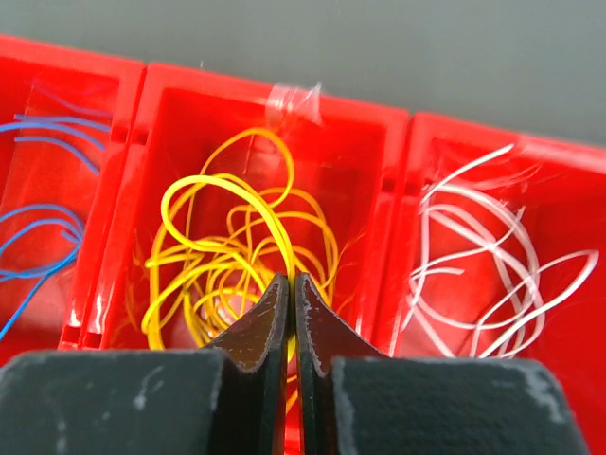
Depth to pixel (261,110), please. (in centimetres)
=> 17.0 centimetres.
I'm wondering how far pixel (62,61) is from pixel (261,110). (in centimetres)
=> 9.2 centimetres.
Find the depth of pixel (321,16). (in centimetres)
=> 24.9 centimetres.
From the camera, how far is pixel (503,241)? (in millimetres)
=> 236 millimetres.
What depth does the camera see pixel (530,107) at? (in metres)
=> 0.246 metres.
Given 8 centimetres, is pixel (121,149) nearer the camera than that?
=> No.
